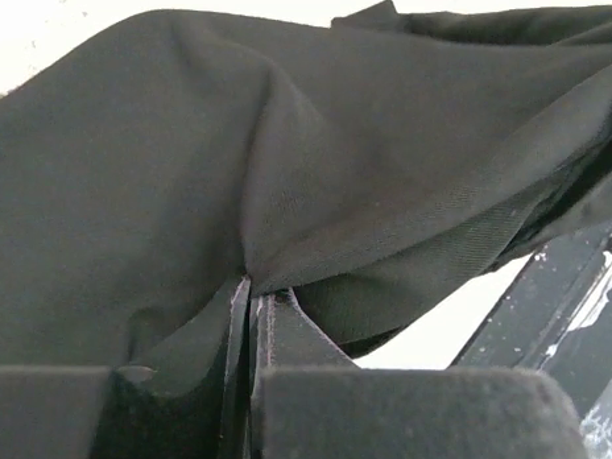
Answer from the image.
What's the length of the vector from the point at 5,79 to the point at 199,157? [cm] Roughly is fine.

About 25 centimetres.

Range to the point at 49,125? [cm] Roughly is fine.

It's about 17 centimetres away.

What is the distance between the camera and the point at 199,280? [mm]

Its depth is about 163 millimetres.

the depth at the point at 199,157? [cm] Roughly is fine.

Depth: 18 centimetres.

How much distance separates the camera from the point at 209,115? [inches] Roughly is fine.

The depth is 7 inches.

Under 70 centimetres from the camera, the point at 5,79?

yes

